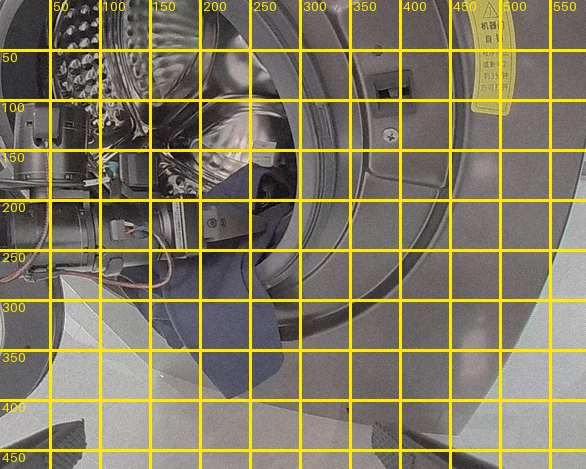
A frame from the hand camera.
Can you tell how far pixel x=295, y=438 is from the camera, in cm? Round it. ~44cm
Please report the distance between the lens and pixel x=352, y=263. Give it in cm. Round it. ~22cm
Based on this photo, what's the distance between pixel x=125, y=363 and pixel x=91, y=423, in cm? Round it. ~17cm
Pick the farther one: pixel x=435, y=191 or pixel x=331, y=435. pixel x=331, y=435
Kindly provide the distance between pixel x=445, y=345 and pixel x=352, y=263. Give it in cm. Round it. ~12cm
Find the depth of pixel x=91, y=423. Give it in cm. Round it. ~50cm
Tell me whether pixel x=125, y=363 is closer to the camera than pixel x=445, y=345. no
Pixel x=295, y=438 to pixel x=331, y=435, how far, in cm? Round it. ~6cm
